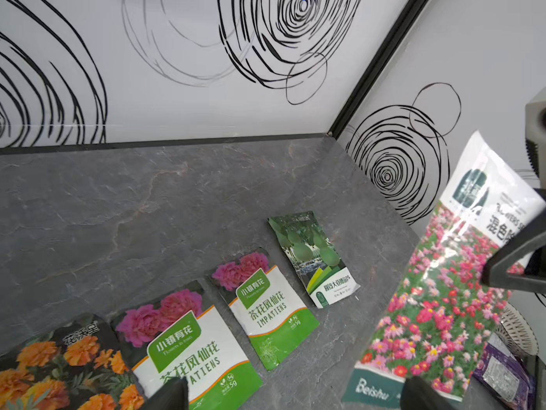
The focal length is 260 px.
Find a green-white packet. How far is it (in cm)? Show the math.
Location: (318, 264)
Opposite edges: (287, 215), (340, 299)
Size in the image = sqrt((340 - 287)^2 + (299 - 215)^2) = 99 px
True size: about 17.3 cm
Depth = focal length * true size / size in the image = 260 * 17.3 / 99 = 45.4 cm
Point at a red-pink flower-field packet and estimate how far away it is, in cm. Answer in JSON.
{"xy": [440, 317], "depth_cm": 17.8}
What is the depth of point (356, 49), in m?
0.635
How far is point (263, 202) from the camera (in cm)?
49.0
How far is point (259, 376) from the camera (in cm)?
31.8
